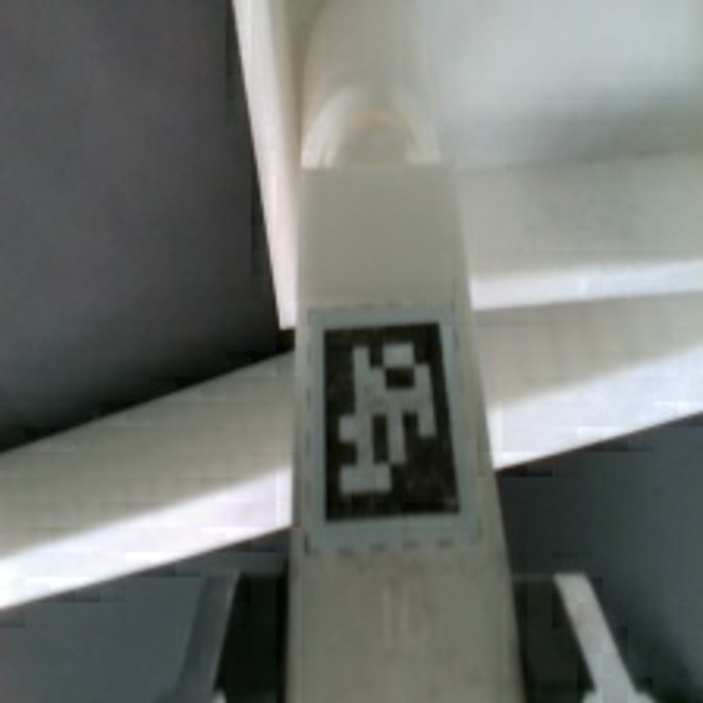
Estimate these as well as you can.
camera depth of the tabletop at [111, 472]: 7 inches
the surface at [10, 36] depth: 5 inches
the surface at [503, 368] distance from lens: 6 inches
